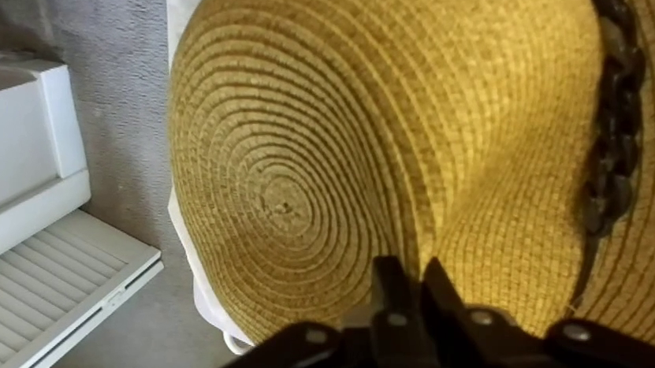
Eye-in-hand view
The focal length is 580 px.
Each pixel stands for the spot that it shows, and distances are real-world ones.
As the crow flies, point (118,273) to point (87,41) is 1.8 ft.
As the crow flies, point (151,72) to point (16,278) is 2.0 ft.
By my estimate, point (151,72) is 4.1 ft from the camera.
